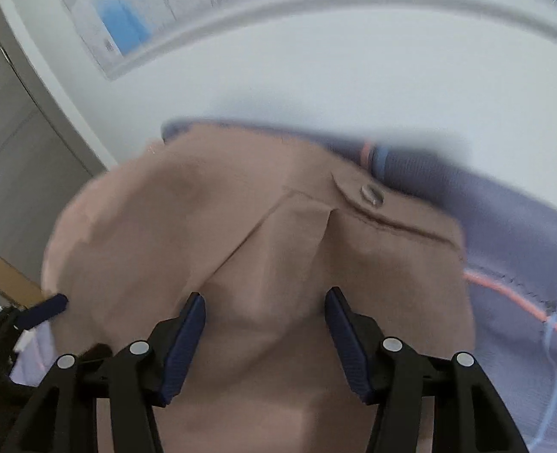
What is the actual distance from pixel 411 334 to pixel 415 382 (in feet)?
0.134

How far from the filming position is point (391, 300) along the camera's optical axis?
0.337 ft

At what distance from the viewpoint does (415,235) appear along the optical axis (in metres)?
0.118

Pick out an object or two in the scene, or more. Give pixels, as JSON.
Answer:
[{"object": "button", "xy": [370, 193]}, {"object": "lavender sheet", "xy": [519, 244]}]

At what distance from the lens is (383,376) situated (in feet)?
0.207

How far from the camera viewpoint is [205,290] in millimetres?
117

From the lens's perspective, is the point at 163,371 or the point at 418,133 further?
the point at 418,133

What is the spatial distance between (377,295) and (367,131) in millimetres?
101

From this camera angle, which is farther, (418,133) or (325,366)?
(418,133)

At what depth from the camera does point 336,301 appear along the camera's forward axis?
10.0cm

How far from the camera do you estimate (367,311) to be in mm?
105

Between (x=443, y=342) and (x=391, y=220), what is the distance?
0.063 metres

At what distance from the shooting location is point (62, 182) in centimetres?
79.1

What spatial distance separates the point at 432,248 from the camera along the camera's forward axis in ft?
0.369

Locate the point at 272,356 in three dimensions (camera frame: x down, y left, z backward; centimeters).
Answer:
(5.2, 0.2, -9.8)

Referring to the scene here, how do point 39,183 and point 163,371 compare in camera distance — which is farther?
point 39,183

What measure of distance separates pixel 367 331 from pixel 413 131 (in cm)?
11.3

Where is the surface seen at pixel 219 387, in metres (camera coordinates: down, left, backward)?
(0.064, 0.023, -0.090)
